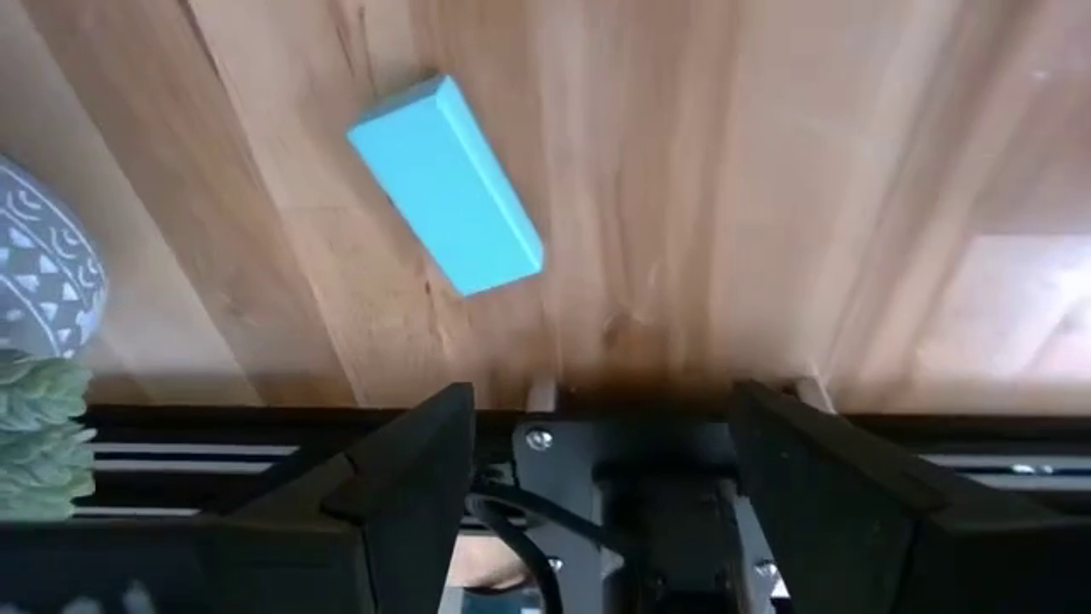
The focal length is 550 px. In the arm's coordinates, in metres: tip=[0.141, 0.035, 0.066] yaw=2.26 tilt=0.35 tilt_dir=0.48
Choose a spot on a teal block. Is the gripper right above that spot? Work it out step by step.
Teal block: pixel (447, 185)
Spot straight below the gripper: (610, 197)
Offset right in the picture ≈ -0.047 m
Offset up in the picture ≈ 0.010 m
Picture right, in the arm's axes = (cos(yaw), sin(yaw)) = (cos(2.26), sin(2.26)) = (-0.636, 0.772)
Picture up, in the arm's axes = (-sin(yaw), cos(yaw)) = (-0.772, -0.636)
Move = offset right · picture right + offset up · picture up = -0.047 · (-0.636, 0.772) + 0.010 · (-0.772, -0.636) = (0.022, -0.043) m
Goal = tip + move = (0.141, 0.035) + (0.022, -0.043) = (0.163, -0.008) m
Distance to move = √(0.022² + (-0.043)²) = 0.048 m
Lined up (within 0.02 m)? 0.048 ≥ 0.02, so no
